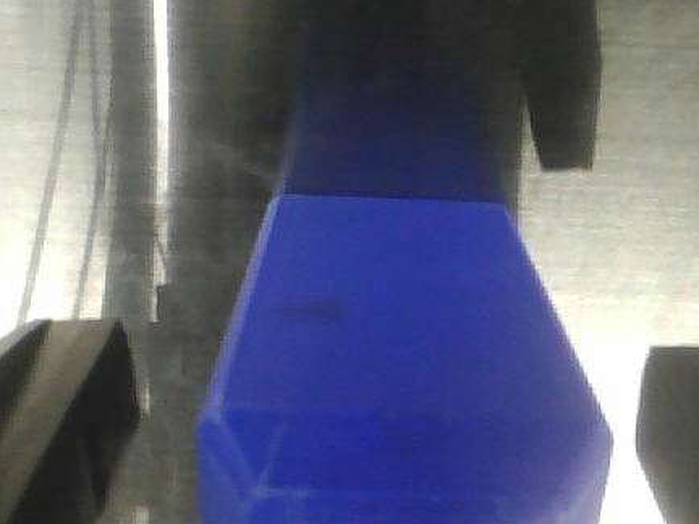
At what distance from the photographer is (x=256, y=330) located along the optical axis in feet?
0.331

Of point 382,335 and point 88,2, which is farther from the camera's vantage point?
point 88,2

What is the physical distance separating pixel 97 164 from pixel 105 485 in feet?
0.209

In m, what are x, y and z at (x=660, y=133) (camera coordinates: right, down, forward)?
(0.054, -0.023, 0.140)

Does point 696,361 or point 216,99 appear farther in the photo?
point 216,99

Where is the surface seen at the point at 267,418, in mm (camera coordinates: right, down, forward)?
(-9, 16, 86)

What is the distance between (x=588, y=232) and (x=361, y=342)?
0.066m

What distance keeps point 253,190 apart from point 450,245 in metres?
0.040

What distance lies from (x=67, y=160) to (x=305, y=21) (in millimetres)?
51

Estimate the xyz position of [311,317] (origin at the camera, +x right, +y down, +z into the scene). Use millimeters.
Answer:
(-5, 7, 104)

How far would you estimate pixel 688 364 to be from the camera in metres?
0.106

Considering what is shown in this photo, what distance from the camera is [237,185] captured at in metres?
0.148

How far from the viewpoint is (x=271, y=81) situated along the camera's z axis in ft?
0.458

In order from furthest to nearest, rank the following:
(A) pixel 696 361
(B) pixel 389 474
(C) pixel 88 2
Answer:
1. (C) pixel 88 2
2. (A) pixel 696 361
3. (B) pixel 389 474

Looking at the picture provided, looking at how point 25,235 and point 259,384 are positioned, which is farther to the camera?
point 25,235

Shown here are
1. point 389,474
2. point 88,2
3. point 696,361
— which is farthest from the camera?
point 88,2

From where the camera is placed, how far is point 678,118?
0.455 ft

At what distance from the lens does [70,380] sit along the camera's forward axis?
0.098 m

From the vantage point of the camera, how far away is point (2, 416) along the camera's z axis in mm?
92

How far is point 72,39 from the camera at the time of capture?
0.457ft

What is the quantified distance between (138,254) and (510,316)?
0.257 ft

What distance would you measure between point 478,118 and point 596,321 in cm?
4.7

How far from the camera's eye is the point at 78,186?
5.90 inches
